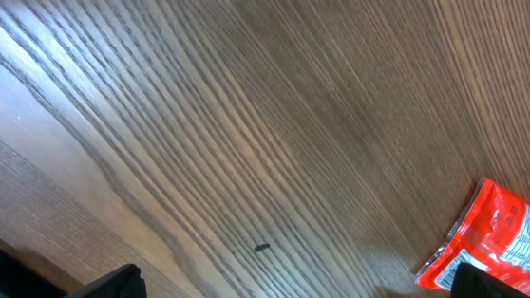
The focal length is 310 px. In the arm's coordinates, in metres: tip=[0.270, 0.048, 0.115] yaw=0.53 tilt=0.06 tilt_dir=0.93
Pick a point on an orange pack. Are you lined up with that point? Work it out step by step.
Orange pack: at (508, 237)
Where the gripper would land: (288, 142)
Offset right in the image ≈ 0.171 m
Offset up in the image ≈ -0.075 m
Image right, in the arm's axes = (cos(yaw), sin(yaw)) = (cos(0.53), sin(0.53)) = (0.863, 0.506)
Image up, in the arm's axes = (-sin(yaw), cos(yaw)) = (-0.506, 0.863)
Move = offset right * image right + offset up * image up = 0.171 * (0.863, 0.506) + (-0.075) * (-0.506, 0.863) = (0.186, 0.022) m
New position = tip + move = (0.270, 0.048) + (0.186, 0.022) = (0.456, 0.070) m
Length of the move = sqrt(0.186^2 + 0.022^2) = 0.187 m
Lined up (within 0.02 m)? 0.187 >= 0.02, so no
